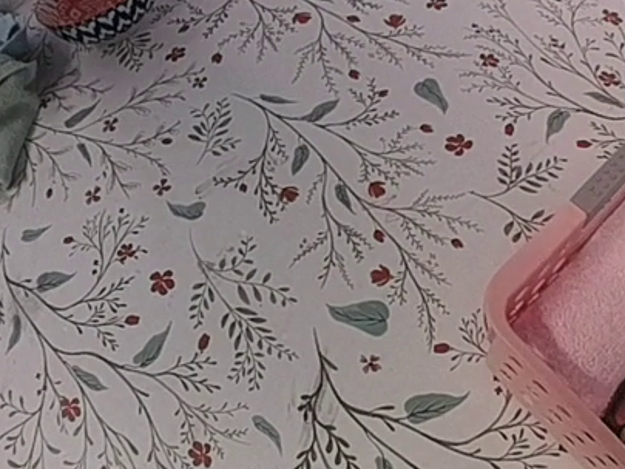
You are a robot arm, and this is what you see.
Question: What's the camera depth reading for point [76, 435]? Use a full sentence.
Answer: From where the picture was taken, point [76, 435] is about 10.6 in away.

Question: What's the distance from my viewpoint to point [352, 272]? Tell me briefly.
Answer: By my estimate, point [352, 272] is 11.4 in from the camera.

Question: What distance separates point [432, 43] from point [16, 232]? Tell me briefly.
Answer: Point [432, 43] and point [16, 232] sit about 13.2 in from each other.

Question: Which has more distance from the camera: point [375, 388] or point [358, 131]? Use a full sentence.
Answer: When point [358, 131] and point [375, 388] are compared by camera distance, the farther is point [358, 131].

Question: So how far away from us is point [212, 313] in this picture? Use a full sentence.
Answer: The estimated depth of point [212, 313] from the camera is 11.5 in.

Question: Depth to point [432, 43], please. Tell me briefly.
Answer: The depth of point [432, 43] is 14.2 in.

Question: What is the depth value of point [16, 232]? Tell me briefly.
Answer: Point [16, 232] lies at roughly 13.6 in from the camera.

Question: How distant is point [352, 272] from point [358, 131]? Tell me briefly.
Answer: The Euclidean distance from point [358, 131] to point [352, 272] measures 3.8 in.

